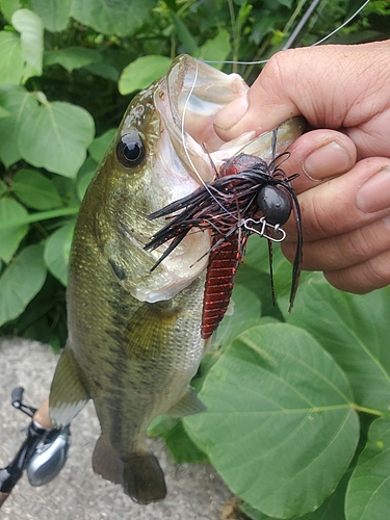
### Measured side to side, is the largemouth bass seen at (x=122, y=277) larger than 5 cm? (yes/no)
yes

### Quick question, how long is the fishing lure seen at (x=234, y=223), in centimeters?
Roughly 9.0 cm at its longest.

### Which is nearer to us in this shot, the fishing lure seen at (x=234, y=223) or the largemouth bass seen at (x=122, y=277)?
The fishing lure is closer.

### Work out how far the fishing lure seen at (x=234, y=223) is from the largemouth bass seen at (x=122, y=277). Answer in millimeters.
About 93 mm, straight-line.

